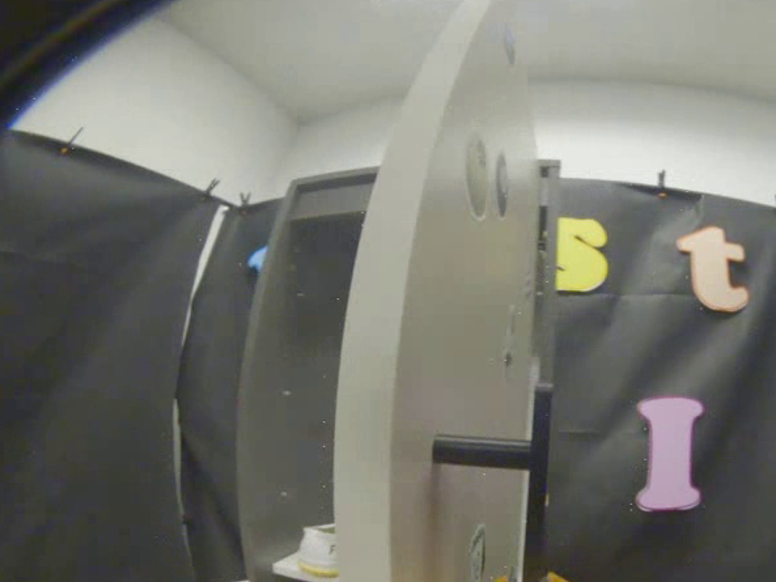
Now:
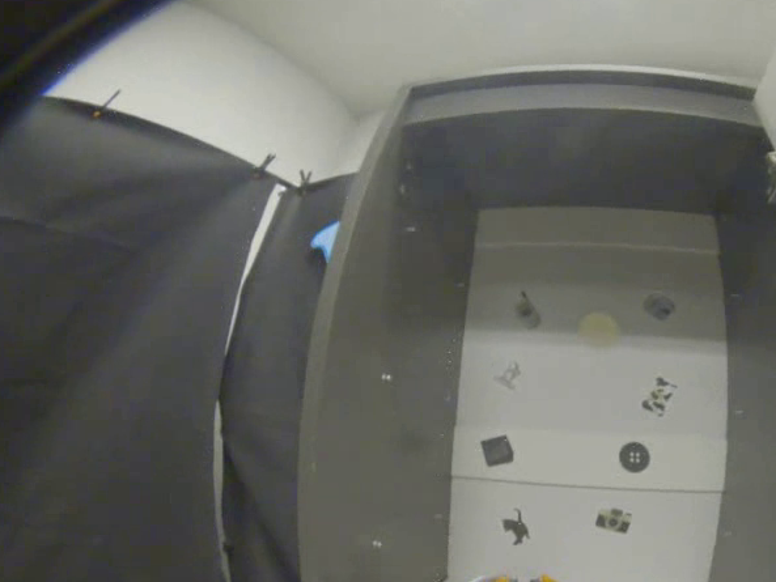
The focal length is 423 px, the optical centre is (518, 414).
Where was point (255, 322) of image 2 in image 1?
[204, 330]
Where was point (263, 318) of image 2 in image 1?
[210, 327]
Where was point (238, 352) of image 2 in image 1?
[191, 355]
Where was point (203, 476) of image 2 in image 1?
[165, 459]
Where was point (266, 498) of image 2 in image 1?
[217, 474]
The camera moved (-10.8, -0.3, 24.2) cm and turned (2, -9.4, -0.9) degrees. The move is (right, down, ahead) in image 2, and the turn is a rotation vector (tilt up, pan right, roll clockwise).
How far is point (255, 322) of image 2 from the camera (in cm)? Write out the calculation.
Same point in image 1: (204, 330)
Lens distortion: too large to triangulate
Estimated depth ≈ 85.8 cm
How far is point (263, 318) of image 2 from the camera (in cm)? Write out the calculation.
Same point in image 1: (210, 327)
Lens distortion: too large to triangulate
Estimated depth ≈ 85.5 cm
